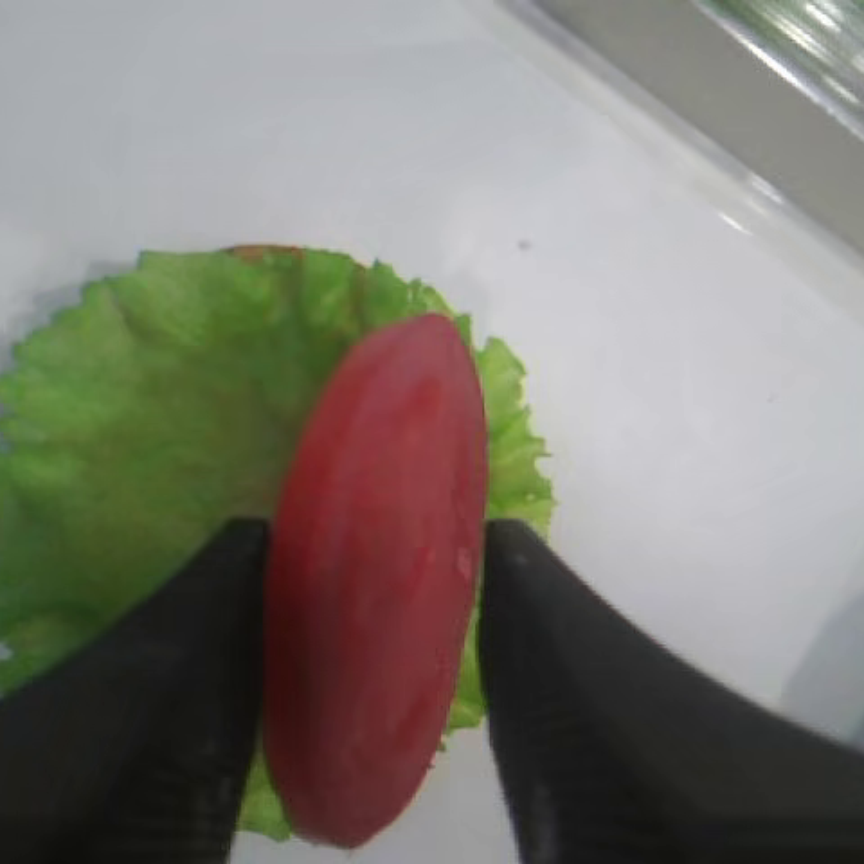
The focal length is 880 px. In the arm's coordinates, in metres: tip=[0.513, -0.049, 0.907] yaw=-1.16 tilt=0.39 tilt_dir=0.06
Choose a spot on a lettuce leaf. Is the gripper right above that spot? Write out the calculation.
Lettuce leaf: at (155, 405)
Going straight down, the gripper lands at: (379, 585)
Error right in the image ≈ -0.036 m
Error up in the image ≈ 0.025 m
Image right, in the arm's axes = (cos(yaw), sin(yaw)) = (cos(-1.16), sin(-1.16)) = (0.399, -0.917)
Image up, in the arm's axes = (-sin(yaw), cos(yaw)) = (0.917, 0.399)
Move = error right · image right + error up · image up = -0.036 · (0.399, -0.917) + 0.025 · (0.917, 0.399) = (0.009, 0.043) m
New position = tip + move = (0.513, -0.049) + (0.009, 0.043) = (0.522, -0.006) m
Length of the move = √(0.009² + 0.043²) = 0.044 m
Lined up (within 0.02 m)? 0.044 ≥ 0.02, so no
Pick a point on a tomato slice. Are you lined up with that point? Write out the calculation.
Tomato slice: at (375, 548)
Going straight down, the gripper lands at: (379, 585)
Error right in the image ≈ -0.003 m
Error up in the image ≈ 0.008 m
Image right, in the arm's axes = (cos(yaw), sin(yaw)) = (cos(-1.16), sin(-1.16)) = (0.399, -0.917)
Image up, in the arm's axes = (-sin(yaw), cos(yaw)) = (0.917, 0.399)
Move = error right · image right + error up · image up = -0.003 · (0.399, -0.917) + 0.008 · (0.917, 0.399) = (0.006, 0.006) m
New position = tip + move = (0.513, -0.049) + (0.006, 0.006) = (0.519, -0.043) m
Length of the move = √(0.006² + 0.006²) = 0.008 m
Lined up (within 0.02 m)? 0.008 < 0.02, so yes
